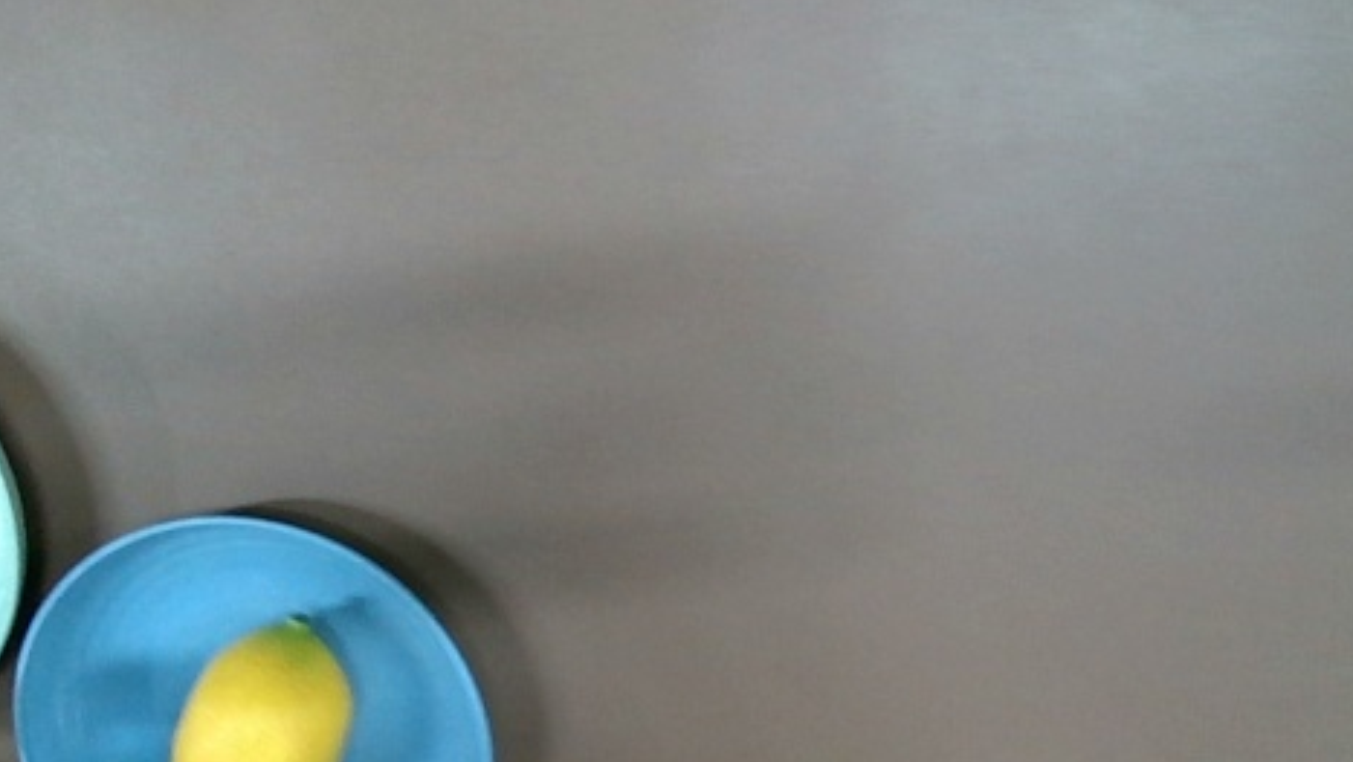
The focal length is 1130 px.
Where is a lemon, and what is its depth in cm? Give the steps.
Position in the image: (265, 728)
Edges: (187, 703), (344, 755)
Span in pixels = √((344 - 187)² + (755 - 703)²) = 165 px
Physical span ≈ 6.0 cm
Distance = focal length × physical span / span in pixels = 1130 × 6.0 / 165 = 41.1 cm
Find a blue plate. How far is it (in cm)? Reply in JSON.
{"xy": [123, 641], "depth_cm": 45.8}
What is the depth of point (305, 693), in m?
0.42
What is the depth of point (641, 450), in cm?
43.9
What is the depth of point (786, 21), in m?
0.40
